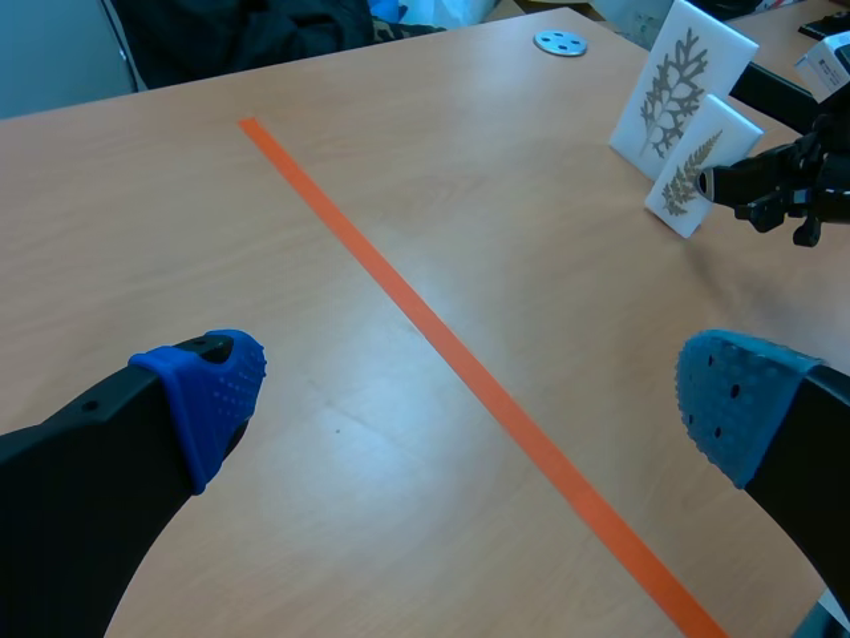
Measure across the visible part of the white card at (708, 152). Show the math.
Actual size ≈ 10.9 cm
Opposite edges: (663, 219), (736, 112)
Size in the image = √((736 - 663)² + (219 - 112)²) = 130 px
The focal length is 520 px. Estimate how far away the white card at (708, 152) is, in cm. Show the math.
Depth = focal length · actual size / size in the image = 520 · 10.9 / 130 = 43.6 cm
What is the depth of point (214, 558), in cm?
27.3
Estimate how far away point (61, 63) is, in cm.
86.3
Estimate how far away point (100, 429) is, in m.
0.072
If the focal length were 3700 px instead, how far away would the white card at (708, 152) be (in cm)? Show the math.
Depth = focal length · actual size / size in the image = 3700 · 10.9 / 130 = 310.2 cm
